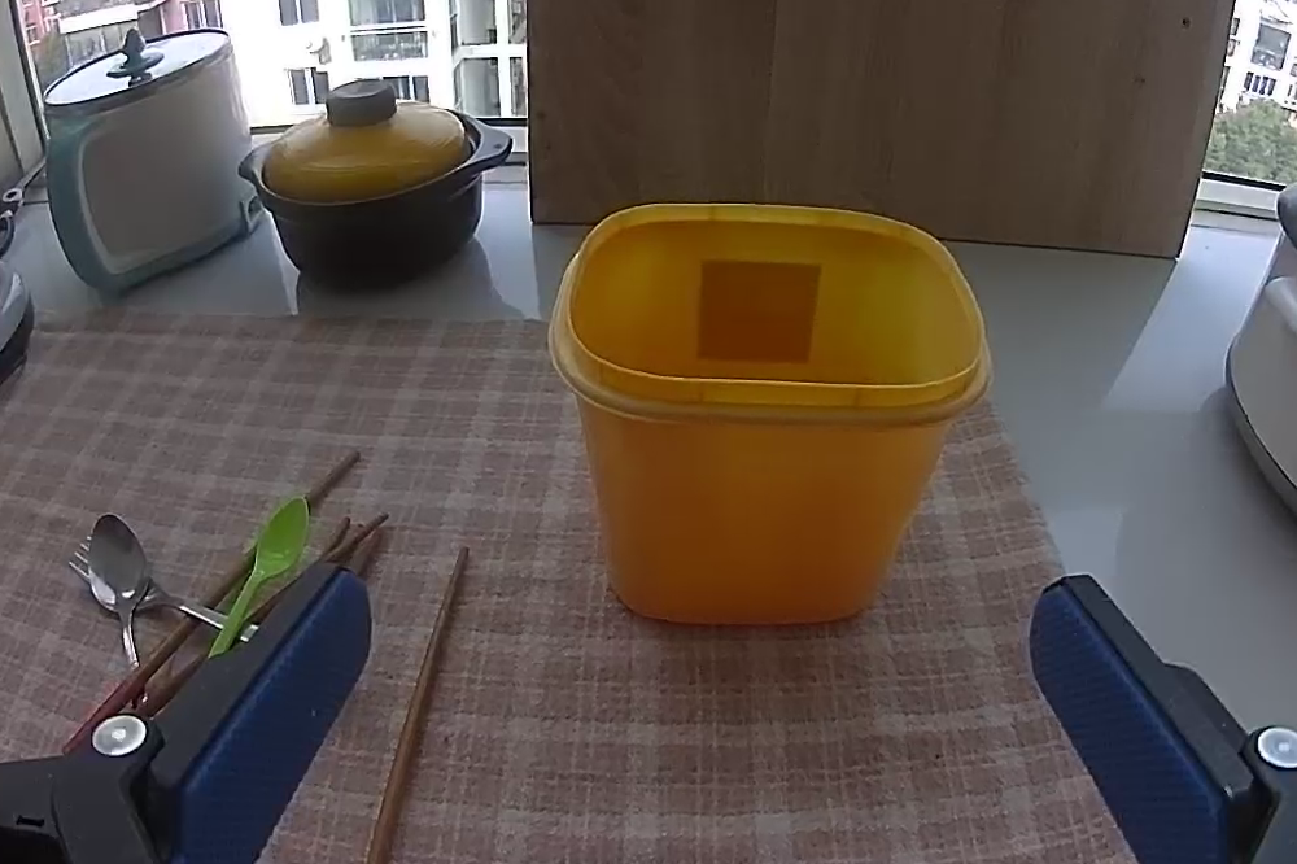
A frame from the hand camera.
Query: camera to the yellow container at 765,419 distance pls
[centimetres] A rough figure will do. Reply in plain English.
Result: Looking through the camera, the yellow container at 765,419 is about 23 centimetres away.
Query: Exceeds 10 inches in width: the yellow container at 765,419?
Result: No
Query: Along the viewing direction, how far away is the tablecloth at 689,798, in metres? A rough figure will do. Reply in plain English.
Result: The depth of the tablecloth at 689,798 is 0.26 metres.
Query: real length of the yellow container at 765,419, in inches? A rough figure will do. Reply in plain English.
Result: Measured end to end, the yellow container at 765,419 is approximately 7 inches.
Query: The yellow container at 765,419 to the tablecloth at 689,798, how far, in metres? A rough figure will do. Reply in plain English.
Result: In the real scene, the yellow container at 765,419 and the tablecloth at 689,798 are separated by 0.15 metres, point to point.
